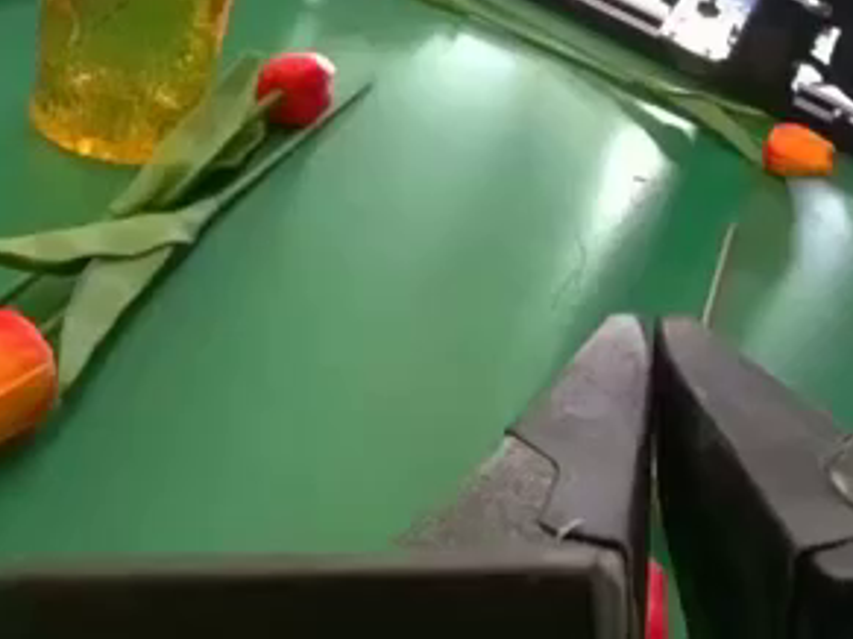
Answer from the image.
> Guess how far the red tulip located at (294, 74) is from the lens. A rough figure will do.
42 centimeters.
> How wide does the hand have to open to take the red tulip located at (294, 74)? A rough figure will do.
3 centimeters.
